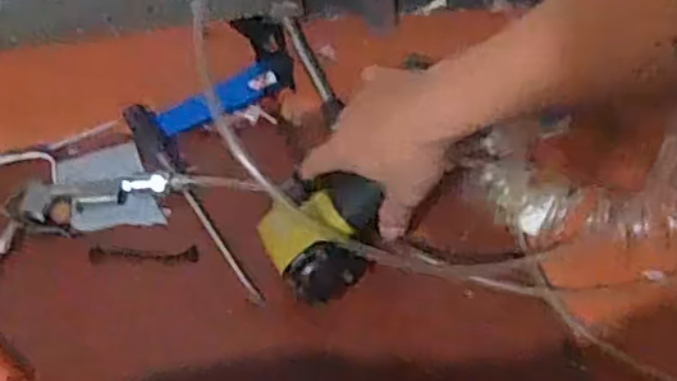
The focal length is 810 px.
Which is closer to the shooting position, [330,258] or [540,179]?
[330,258]

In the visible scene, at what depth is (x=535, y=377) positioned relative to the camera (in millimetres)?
656

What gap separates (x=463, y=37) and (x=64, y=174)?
0.407 m

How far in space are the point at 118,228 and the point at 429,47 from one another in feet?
1.159

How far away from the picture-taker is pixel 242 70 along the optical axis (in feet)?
2.533

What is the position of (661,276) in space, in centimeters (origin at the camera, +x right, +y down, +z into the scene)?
(26.3, 7.2, 69.7)

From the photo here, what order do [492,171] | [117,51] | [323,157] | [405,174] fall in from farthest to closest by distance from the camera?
[117,51], [492,171], [323,157], [405,174]

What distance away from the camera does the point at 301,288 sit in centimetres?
60.3

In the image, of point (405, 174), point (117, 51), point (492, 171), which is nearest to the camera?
point (405, 174)

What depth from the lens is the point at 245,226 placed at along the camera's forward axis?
2.261ft

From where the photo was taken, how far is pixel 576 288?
68.1cm

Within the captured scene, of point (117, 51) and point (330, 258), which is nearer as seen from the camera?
point (330, 258)

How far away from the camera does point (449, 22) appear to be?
83.3 cm

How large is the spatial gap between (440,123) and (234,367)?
26.0 cm

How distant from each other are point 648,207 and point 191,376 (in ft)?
1.305

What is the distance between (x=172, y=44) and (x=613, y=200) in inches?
17.27

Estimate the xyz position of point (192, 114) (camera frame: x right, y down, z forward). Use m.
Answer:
(-0.135, -0.070, 0.741)

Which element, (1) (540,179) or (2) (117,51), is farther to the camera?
(2) (117,51)

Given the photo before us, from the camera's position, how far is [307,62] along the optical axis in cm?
77.9

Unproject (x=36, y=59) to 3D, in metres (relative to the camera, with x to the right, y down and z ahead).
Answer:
(-0.303, -0.132, 0.788)

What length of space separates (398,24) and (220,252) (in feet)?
1.022

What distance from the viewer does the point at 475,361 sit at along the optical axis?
2.148ft

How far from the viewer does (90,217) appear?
0.686 m
